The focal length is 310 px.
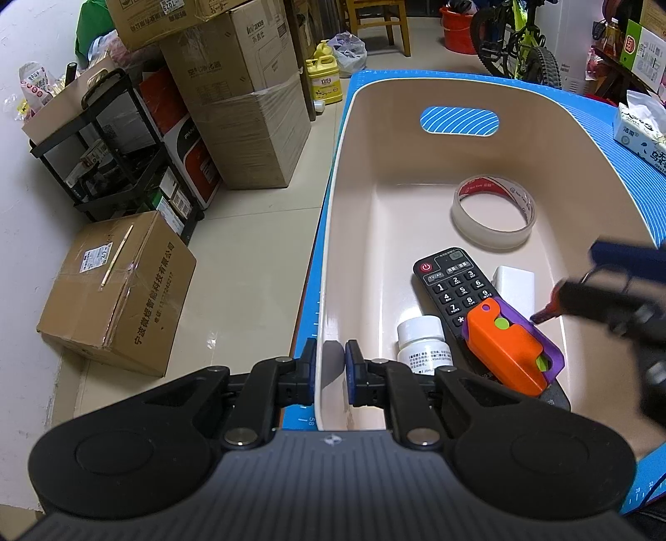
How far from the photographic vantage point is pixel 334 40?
1.392 m

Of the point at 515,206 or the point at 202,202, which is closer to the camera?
the point at 515,206

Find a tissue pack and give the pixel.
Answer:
[642,129]

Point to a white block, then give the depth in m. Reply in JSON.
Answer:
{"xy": [514, 285], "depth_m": 0.212}

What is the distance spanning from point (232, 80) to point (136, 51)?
318 millimetres

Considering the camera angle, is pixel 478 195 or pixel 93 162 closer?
pixel 478 195

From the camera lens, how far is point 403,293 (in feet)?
0.816

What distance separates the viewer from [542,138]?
0.229 meters

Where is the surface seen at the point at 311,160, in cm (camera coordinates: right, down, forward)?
(-7.8, -41.1, 109.7)

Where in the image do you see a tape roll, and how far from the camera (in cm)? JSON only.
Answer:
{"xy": [493, 214], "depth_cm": 28.0}

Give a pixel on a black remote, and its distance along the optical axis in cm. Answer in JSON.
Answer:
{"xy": [451, 286], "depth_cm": 22.0}

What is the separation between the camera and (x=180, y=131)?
0.812 metres

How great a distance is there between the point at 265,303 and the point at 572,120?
0.763 meters

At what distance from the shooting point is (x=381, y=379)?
0.095 m

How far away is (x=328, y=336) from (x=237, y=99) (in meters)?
0.839

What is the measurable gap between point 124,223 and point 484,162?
873mm

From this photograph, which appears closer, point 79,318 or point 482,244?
point 482,244

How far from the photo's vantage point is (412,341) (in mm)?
195

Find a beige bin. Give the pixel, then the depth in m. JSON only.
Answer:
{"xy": [416, 104], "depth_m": 0.248}

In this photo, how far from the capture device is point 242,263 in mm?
888

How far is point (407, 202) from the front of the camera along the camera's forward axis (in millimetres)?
303

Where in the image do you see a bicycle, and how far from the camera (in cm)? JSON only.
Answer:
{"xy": [516, 42], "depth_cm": 67.1}

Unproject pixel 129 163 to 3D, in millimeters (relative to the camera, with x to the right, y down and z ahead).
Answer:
(-609, -326, 750)
